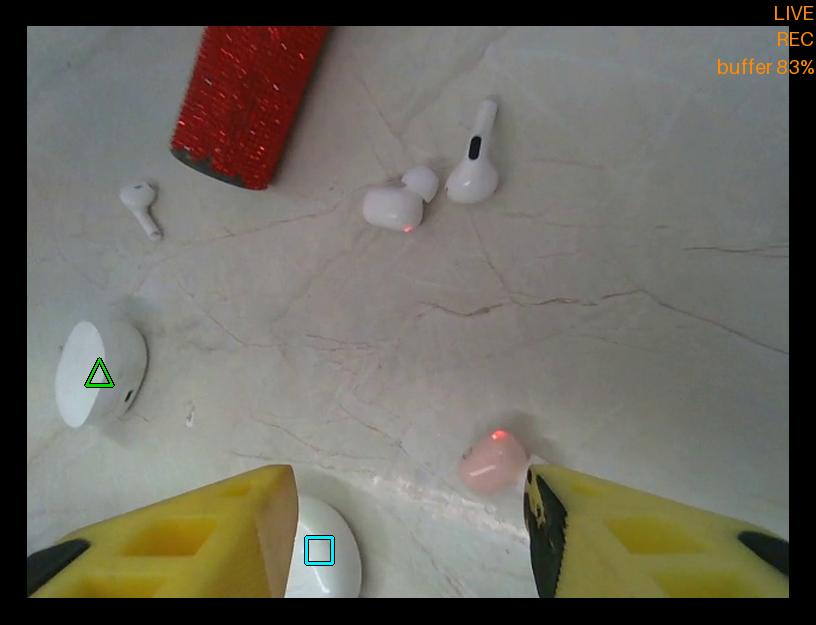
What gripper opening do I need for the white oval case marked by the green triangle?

approximately 47 mm

